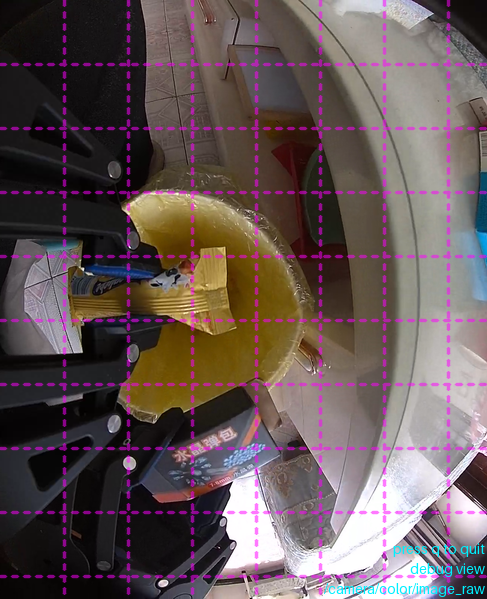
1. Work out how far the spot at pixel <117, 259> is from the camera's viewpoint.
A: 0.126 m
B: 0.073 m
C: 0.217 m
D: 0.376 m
B
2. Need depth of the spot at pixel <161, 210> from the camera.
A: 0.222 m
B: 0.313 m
A
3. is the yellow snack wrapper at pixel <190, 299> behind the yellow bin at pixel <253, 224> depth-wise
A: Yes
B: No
B
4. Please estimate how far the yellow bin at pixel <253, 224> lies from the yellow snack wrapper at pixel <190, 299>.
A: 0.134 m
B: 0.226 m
A
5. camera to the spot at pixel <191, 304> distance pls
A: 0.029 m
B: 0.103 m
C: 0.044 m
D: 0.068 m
B
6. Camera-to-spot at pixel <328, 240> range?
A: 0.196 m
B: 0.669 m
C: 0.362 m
C
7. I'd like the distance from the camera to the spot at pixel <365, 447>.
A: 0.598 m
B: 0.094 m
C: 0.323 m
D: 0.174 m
B
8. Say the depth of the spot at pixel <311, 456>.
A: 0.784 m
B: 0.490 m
B
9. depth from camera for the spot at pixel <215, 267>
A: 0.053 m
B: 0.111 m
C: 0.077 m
B
